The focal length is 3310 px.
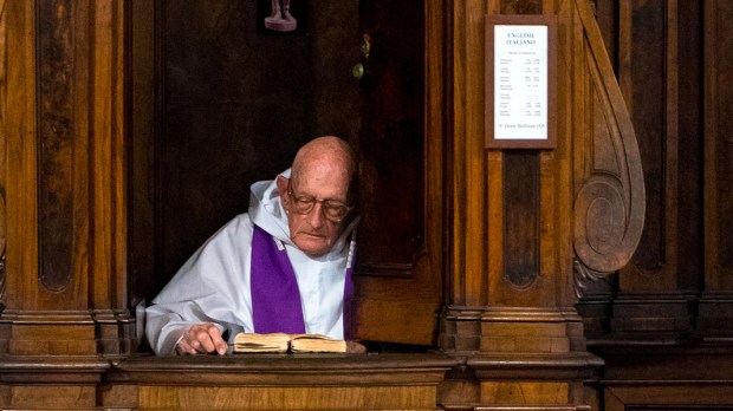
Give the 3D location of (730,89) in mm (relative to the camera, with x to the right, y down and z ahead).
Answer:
(1315, -421, 11977)

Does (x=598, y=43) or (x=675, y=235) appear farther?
(x=675, y=235)

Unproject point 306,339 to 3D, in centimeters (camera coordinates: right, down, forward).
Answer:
(-18, 41, 1002)

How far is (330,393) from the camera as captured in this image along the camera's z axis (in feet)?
30.5

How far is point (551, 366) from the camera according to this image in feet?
30.8

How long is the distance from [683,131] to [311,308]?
163cm

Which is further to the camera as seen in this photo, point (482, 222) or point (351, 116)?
point (351, 116)

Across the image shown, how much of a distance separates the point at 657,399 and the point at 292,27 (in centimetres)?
214

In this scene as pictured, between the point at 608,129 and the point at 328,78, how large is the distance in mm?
3153

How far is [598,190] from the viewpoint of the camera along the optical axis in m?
9.64

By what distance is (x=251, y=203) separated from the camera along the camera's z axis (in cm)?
1170

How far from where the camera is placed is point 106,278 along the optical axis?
9477 millimetres

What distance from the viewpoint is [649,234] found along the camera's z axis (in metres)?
11.9

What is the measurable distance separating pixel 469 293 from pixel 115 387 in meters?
1.06

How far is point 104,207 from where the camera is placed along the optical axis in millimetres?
9469

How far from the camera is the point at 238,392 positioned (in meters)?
9.28

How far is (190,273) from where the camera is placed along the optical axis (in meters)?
11.3

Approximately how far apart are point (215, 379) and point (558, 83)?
1.34 meters

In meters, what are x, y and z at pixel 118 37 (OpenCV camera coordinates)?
(-0.71, -0.49, 9.55)

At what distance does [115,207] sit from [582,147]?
1.37 m

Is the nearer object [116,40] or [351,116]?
[116,40]
